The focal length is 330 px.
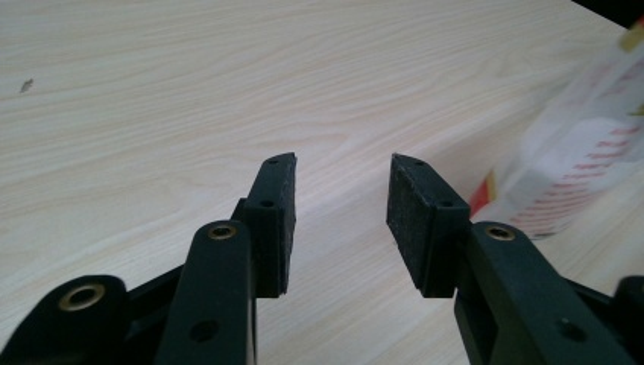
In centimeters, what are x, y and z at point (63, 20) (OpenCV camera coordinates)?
(-22.9, -14.4, 29.0)

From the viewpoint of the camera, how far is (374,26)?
0.36 m

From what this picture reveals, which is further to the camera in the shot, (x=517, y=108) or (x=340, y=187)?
(x=517, y=108)

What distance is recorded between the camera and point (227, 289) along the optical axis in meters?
0.06

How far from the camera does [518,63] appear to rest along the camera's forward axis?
1.190 ft

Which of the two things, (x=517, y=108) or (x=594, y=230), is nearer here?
(x=594, y=230)

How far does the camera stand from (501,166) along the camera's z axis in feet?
0.50

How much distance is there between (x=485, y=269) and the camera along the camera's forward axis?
0.07 meters

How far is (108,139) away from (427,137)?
0.760 feet

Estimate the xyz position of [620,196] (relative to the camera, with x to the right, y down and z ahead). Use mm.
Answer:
(232, 11, 254)

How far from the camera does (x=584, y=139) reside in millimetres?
132

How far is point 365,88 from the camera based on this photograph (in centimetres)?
29.2

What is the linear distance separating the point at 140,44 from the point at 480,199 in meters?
0.29

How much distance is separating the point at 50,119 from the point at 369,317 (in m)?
0.24

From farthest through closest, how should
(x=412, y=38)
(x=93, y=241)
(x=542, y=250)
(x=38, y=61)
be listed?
1. (x=412, y=38)
2. (x=38, y=61)
3. (x=542, y=250)
4. (x=93, y=241)

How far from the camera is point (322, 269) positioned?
185 mm

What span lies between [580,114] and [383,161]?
12.5 cm
